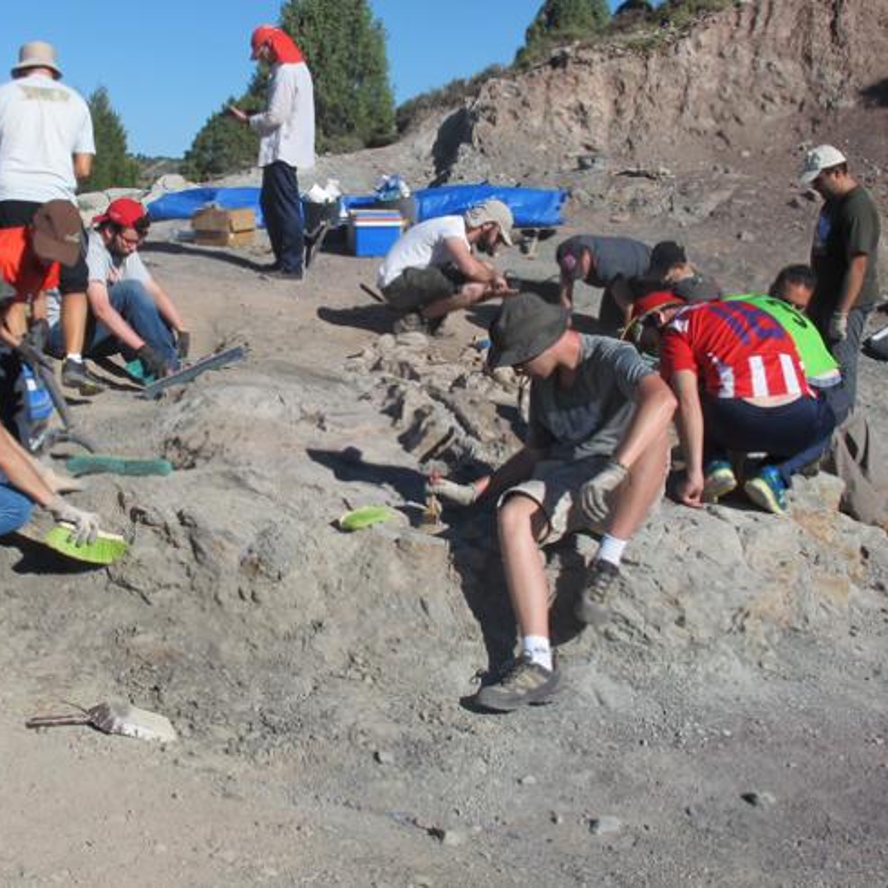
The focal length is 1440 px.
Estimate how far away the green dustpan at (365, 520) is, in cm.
519.9
